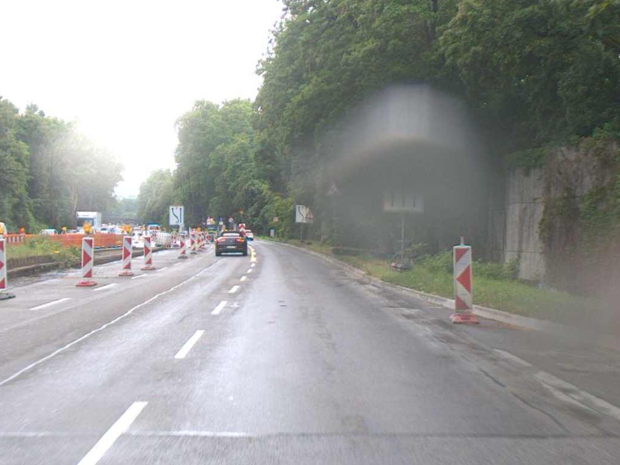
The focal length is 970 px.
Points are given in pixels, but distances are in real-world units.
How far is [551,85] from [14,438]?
28039 mm

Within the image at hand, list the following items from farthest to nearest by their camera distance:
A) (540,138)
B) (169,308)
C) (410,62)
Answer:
(410,62) → (540,138) → (169,308)

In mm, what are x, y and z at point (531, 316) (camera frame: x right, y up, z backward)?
(3604, -1288, -15737)

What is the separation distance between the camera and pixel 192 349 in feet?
40.7

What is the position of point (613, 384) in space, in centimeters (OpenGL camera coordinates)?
(315, -150, -1007)

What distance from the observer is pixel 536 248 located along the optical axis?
31023mm

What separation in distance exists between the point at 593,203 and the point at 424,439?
790 inches

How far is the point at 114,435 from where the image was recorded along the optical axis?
7.30 metres

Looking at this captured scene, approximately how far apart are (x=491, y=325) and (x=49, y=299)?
34.0ft

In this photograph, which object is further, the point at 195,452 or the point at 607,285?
the point at 607,285

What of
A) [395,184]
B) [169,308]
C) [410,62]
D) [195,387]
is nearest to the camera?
[195,387]

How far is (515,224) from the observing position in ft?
105

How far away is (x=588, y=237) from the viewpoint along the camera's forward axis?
85.8ft

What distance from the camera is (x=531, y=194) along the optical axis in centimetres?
3115

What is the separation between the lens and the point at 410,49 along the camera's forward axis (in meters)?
36.9

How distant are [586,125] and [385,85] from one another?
37.8 ft

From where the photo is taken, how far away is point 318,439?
7.22 m

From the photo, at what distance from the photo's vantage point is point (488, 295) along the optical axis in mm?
20191

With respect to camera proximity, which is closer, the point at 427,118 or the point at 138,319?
the point at 138,319

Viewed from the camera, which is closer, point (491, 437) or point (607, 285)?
point (491, 437)

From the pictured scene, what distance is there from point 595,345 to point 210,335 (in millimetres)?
5368

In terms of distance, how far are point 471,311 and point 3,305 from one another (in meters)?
9.24

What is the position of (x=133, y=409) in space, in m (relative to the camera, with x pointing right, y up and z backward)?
(-1.53, -1.46, -8.44)
